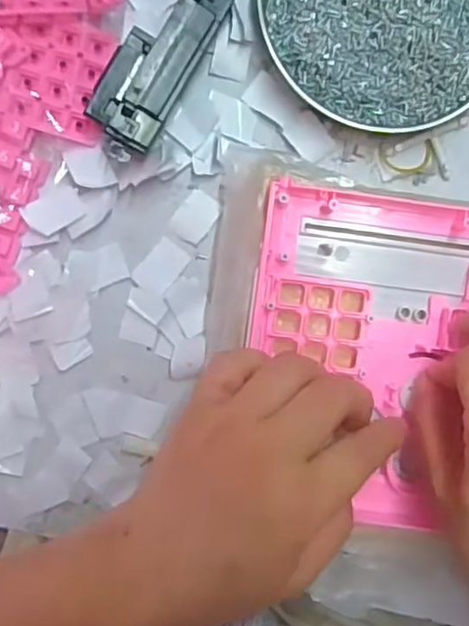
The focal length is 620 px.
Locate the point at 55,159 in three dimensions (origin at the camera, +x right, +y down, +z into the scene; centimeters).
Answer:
(-9.7, -8.5, 34.6)

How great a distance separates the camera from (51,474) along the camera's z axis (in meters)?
0.356

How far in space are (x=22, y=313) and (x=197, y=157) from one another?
127mm

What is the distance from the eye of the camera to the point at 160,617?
10.20 inches

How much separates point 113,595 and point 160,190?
0.200 m

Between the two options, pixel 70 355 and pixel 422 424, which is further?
pixel 70 355

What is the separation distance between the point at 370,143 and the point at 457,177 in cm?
5.4

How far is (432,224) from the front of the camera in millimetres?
312

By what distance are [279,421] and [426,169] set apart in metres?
0.171

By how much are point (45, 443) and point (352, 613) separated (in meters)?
0.186

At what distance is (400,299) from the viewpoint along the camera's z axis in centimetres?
31.9

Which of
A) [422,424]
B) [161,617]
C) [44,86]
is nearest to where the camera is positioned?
[161,617]

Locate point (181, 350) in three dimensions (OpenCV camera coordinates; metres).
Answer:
(-0.028, 0.020, 0.346)

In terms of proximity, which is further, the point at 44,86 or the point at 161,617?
the point at 44,86

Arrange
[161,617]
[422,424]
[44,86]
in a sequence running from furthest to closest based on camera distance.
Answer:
[44,86]
[422,424]
[161,617]

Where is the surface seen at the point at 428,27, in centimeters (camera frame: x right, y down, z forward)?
(10.3, -15.2, 31.4)

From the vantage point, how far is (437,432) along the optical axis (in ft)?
0.947

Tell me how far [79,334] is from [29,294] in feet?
0.112

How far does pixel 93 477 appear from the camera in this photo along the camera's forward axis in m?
0.359

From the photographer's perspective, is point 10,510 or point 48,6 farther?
point 10,510

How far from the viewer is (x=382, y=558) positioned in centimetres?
32.4

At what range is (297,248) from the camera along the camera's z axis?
315mm

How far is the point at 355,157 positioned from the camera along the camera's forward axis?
0.342 m
